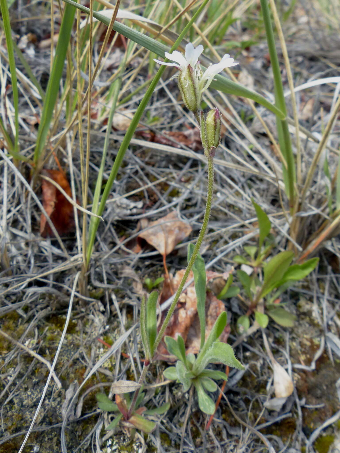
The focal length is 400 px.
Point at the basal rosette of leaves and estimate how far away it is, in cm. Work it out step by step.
Location: (200, 363)
Edge pixels: (200, 408), (224, 311)
Apparent size = √((224 − 200)² + (408 − 311)²) = 100 px
Physical size ≈ 3.6 cm
Depth = focal length × physical size ÷ apparent size = 400 × 3.6 ÷ 100 = 14.4 cm
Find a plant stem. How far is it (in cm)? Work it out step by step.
Location: (186, 274)
Edge pixels: (128, 417), (213, 158)
Apparent size = √((213 − 128)² + (417 − 158)²) = 273 px
Physical size ≈ 8.2 cm
Depth = focal length × physical size ÷ apparent size = 400 × 8.2 ÷ 273 = 12.0 cm
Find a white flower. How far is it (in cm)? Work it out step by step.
Location: (193, 62)
Edge pixels: (154, 59), (238, 63)
Apparent size = √((238 − 154)² + (63 − 59)²) = 84 px
Physical size ≈ 2.5 cm
Depth = focal length × physical size ÷ apparent size = 400 × 2.5 ÷ 84 = 11.9 cm
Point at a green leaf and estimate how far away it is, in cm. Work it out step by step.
Location: (199, 289)
Edge pixels: (192, 243), (202, 347)
Apparent size = √((202 − 192)² + (347 − 243)²) = 104 px
Physical size ≈ 4.1 cm
Depth = focal length × physical size ÷ apparent size = 400 × 4.1 ÷ 104 = 15.8 cm
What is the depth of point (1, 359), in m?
0.147
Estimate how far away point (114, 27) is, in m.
0.130
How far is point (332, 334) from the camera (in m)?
0.181
